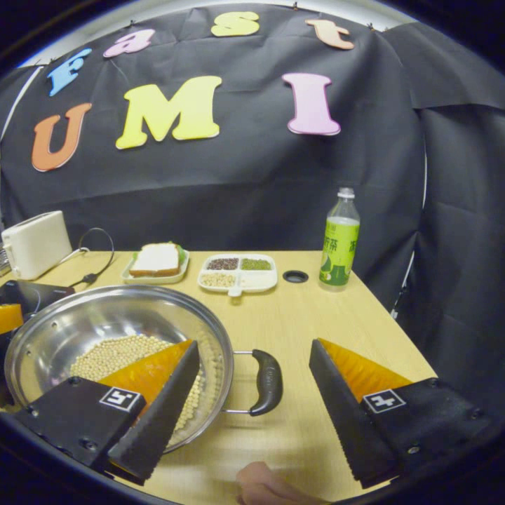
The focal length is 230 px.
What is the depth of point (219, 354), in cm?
19.3
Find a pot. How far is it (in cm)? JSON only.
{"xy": [116, 311], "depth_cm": 27.1}
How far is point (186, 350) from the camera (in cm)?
12.4
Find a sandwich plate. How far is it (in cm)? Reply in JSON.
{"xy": [129, 278], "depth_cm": 43.3}
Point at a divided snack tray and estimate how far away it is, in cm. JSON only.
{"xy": [250, 281], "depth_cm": 44.1}
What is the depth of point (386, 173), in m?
0.64
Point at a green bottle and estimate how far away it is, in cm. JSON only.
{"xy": [341, 232], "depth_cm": 37.3}
